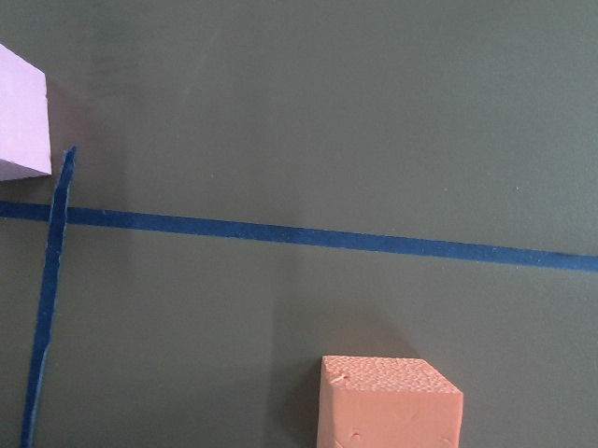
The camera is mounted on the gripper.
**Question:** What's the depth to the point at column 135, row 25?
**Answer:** 25.8 centimetres

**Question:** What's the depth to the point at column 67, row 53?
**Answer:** 25.7 centimetres

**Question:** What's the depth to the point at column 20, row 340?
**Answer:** 24.6 centimetres

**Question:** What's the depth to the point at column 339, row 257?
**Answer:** 25.3 centimetres

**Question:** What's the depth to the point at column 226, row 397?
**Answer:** 24.7 centimetres

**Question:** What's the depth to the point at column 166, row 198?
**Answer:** 25.2 centimetres

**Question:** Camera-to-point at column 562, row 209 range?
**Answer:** 25.8 centimetres

